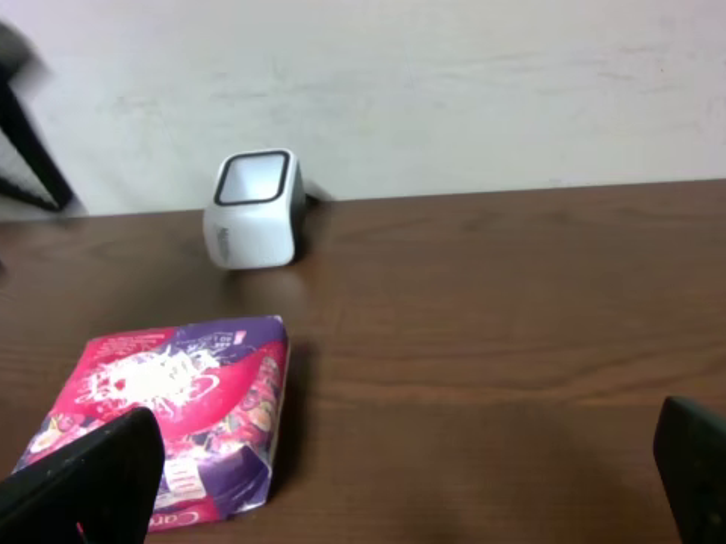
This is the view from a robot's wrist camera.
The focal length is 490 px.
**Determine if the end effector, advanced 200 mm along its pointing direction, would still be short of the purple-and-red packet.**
No.

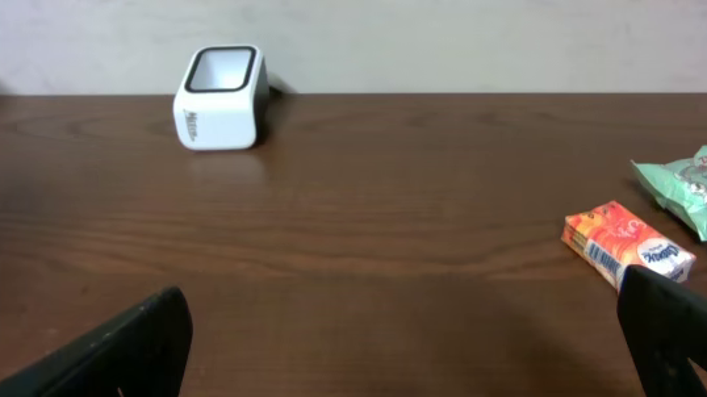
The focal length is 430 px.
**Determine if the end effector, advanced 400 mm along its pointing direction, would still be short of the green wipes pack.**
No.

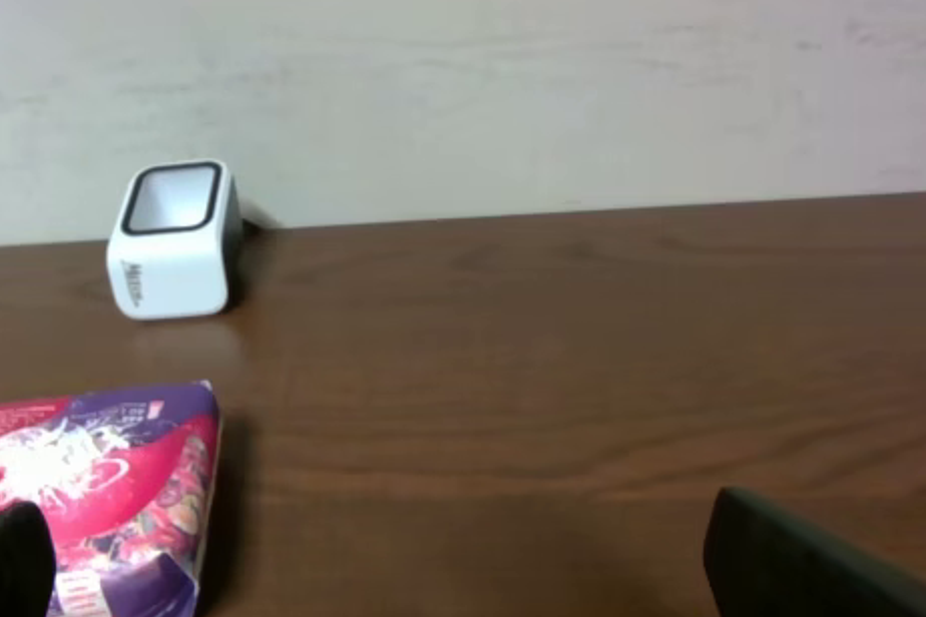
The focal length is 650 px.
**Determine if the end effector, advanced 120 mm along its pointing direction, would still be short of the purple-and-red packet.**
Yes.

